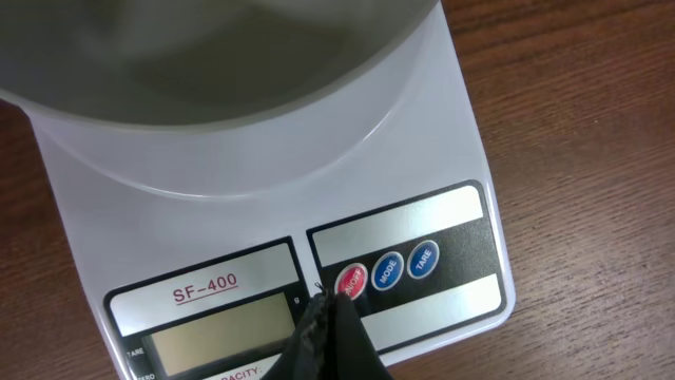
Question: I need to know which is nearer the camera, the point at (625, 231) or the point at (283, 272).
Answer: the point at (283, 272)

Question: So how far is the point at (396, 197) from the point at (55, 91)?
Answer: ~0.101 metres

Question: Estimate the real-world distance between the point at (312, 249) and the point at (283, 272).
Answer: ~0.014 metres

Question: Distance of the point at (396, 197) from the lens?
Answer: ~0.128 metres

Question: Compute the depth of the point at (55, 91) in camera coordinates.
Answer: ~0.067 metres

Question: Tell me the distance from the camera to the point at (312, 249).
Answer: ~0.126 metres

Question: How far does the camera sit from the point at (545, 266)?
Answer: ~0.155 metres

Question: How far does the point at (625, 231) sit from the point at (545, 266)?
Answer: ~0.043 metres

